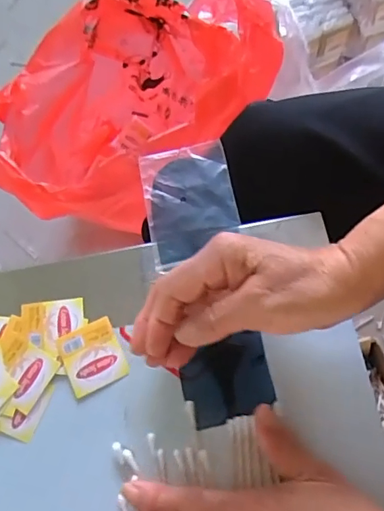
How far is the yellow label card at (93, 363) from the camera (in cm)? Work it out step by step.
Edge pixels: (78, 328), (105, 387)
True size ≈ 4.5 cm
Apparent size = sqrt((105 - 78)^2 + (387 - 328)^2) = 65 px
Focal length ≈ 500 px
Distance from the camera = focal length * true size / apparent size = 500 * 4.5 / 65 = 34.6 cm
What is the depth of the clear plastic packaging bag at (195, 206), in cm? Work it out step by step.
Edge pixels: (150, 154), (174, 266)
True size ≈ 8.7 cm
Apparent size = sqrt((174 - 150)^2 + (266 - 154)^2) = 115 px
Distance from the camera = focal length * true size / apparent size = 500 * 8.7 / 115 = 37.8 cm
